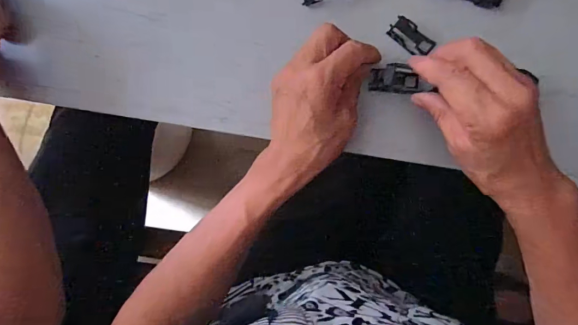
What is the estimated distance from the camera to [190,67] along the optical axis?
353 mm

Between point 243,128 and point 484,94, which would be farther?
point 243,128

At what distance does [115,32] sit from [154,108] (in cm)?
8.3

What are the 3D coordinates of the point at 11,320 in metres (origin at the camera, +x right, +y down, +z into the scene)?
(-0.234, 0.132, 0.330)

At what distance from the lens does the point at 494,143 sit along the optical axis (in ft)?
0.80

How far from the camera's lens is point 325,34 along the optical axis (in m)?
0.29

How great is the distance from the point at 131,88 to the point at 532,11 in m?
0.37

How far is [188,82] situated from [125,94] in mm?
62

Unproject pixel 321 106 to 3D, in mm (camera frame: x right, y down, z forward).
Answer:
(24, -42, 276)

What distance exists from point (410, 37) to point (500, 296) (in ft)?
1.06

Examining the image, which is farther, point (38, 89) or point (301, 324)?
point (38, 89)

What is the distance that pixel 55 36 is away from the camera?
1.164 ft

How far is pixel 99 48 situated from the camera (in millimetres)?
359

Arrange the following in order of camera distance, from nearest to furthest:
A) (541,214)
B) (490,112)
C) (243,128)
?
(490,112), (541,214), (243,128)

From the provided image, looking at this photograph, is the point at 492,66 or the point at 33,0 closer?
the point at 492,66

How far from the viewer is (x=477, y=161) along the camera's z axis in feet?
0.87

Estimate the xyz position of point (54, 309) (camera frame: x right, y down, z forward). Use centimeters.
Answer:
(-22.2, 13.7, 36.9)

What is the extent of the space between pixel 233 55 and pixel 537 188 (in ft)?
0.87

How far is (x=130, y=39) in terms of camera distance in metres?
0.36

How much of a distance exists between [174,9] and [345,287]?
0.973ft

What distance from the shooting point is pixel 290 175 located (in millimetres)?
301

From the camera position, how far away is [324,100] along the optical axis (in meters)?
0.27

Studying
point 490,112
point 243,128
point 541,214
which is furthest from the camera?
point 243,128
